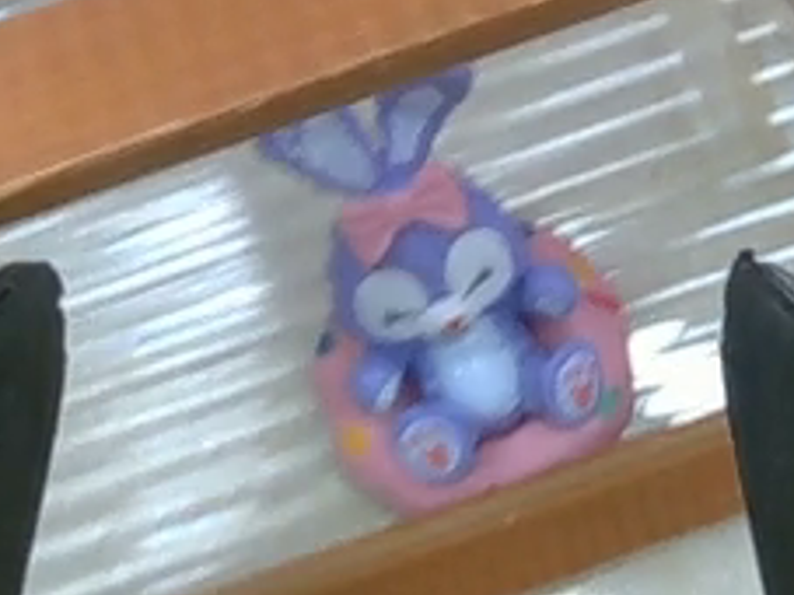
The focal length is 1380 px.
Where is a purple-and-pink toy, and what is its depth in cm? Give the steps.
Pixel: (477, 341)
Edge pixels: (331, 327), (570, 247)
Size in pixels = √((570 − 331)² + (327 − 247)²) = 252 px
Real size ≈ 4.8 cm
Depth = focal length × real size / size in pixels = 1380 × 4.8 / 252 = 26.3 cm
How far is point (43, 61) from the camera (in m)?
0.147
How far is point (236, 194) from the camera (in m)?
0.309
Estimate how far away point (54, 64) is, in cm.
14.7
